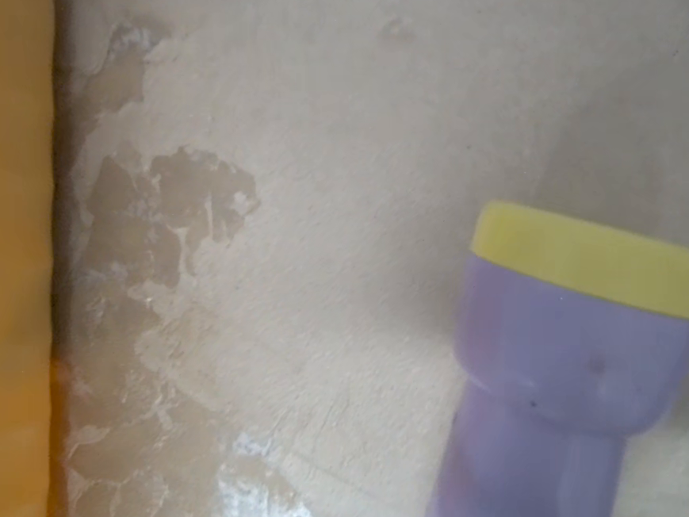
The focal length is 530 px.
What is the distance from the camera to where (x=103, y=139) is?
7.11 inches

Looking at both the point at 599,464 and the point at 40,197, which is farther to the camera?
the point at 40,197

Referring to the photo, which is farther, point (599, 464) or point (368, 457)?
point (368, 457)

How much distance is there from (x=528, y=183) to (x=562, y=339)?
0.06 meters

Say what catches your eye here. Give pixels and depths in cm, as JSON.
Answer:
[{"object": "lilac flashlight", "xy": [540, 439], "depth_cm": 9.5}]

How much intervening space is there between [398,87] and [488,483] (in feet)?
0.31

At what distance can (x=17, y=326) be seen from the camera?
0.17 m

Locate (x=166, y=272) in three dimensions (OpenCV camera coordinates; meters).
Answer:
(-0.054, 0.004, 0.171)

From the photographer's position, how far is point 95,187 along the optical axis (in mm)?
182

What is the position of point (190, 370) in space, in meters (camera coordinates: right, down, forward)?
(-0.046, 0.032, 0.168)

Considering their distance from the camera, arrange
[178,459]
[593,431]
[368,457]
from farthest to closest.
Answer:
[178,459] → [368,457] → [593,431]

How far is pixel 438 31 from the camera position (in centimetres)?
14.0

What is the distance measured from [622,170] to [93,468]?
180 millimetres

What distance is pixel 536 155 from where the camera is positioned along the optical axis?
130mm

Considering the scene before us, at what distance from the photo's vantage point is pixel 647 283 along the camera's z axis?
82 millimetres

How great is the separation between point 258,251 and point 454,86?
70mm

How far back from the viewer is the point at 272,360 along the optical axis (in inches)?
6.20

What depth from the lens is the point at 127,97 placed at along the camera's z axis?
0.581ft
